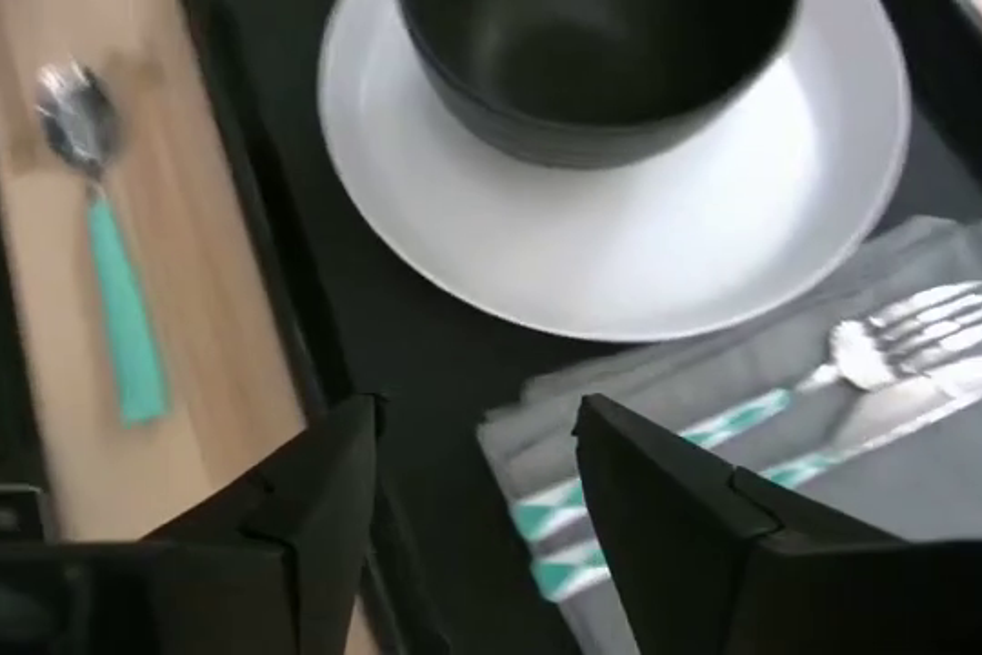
Measured against the claw, the teal-handled utensil near (x=75, y=108) lies left.
Depth-wise, along the approach, the grey napkin near (x=928, y=488) lies in front of the fingers by 90 mm.
The knife near (x=902, y=408) is located 215 mm from the end effector's fingertips.
Expressed in the hand's own frame, the displacement to the bowl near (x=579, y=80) is 58 mm right, 66 mm up and 206 mm forward.
The lateral offset of the grey napkin near (x=928, y=488) from the gripper fingertips is 176 mm right.
Only counting the approach direction, the teal-handled utensil near (x=75, y=108) is forward of the fingertip plane by 237 mm.
